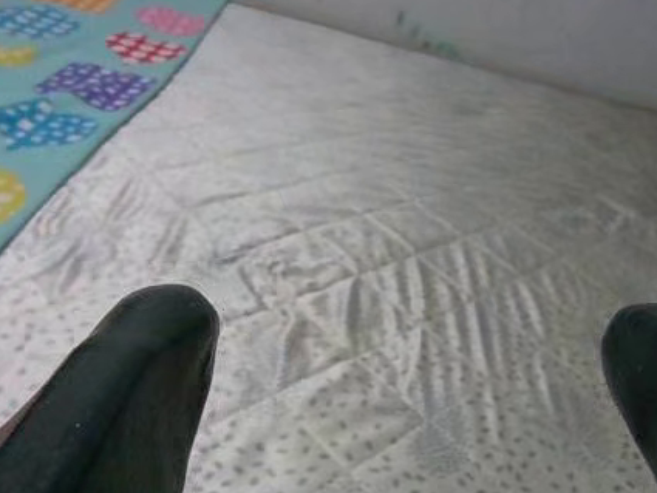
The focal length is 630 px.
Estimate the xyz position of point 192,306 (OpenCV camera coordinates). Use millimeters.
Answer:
(-19, 9, 92)

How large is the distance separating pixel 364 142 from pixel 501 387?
0.53 meters

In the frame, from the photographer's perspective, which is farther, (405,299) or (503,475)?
(405,299)

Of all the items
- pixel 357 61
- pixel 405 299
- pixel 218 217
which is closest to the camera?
pixel 405 299

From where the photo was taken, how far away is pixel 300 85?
1.17 meters

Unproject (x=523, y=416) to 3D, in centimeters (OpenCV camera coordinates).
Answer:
(19.0, 16.6, 59.3)

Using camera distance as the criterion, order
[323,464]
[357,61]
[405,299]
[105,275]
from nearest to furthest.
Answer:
[323,464], [105,275], [405,299], [357,61]

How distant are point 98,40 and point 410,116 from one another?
54.8 centimetres

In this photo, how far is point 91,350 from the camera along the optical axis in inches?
3.07

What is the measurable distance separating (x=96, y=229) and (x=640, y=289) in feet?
2.31

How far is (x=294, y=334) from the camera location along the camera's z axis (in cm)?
62.9

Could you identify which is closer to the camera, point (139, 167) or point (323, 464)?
point (323, 464)

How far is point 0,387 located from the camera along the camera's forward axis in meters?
0.52

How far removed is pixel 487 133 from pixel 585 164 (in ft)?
0.64

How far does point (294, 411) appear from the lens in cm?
54.7

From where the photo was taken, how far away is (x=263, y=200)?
2.701 ft

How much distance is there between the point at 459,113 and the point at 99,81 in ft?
2.12

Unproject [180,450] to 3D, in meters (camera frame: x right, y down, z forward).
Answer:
(-0.021, 0.029, 0.088)

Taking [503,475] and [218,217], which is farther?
[218,217]

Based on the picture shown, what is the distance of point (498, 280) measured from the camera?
2.559 ft

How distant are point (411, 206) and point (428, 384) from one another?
1.117ft

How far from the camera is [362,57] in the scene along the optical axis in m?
1.37

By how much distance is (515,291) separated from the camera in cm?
76.8
